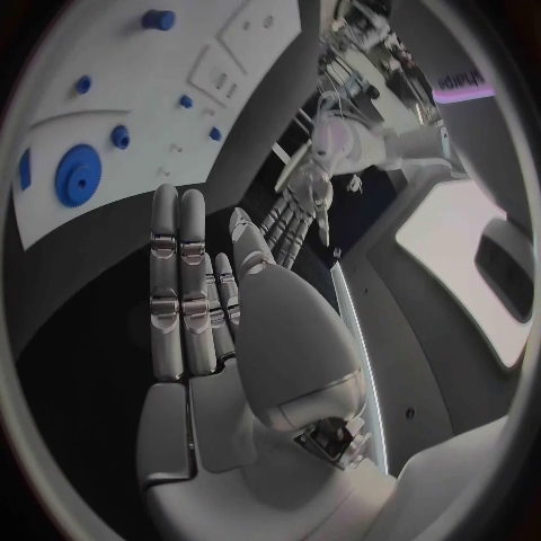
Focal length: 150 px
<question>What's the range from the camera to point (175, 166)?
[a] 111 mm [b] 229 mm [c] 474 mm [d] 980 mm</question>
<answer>[b]</answer>
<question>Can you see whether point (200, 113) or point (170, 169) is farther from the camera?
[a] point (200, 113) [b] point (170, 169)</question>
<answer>[b]</answer>
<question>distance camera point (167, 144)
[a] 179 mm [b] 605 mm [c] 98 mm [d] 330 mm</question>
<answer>[a]</answer>
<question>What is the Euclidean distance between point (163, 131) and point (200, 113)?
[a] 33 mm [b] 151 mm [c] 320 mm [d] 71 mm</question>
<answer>[d]</answer>
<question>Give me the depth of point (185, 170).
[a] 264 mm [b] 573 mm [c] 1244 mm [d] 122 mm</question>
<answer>[a]</answer>
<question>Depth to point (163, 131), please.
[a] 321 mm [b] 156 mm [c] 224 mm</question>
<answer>[b]</answer>
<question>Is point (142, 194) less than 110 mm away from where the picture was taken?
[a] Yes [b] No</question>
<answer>[b]</answer>
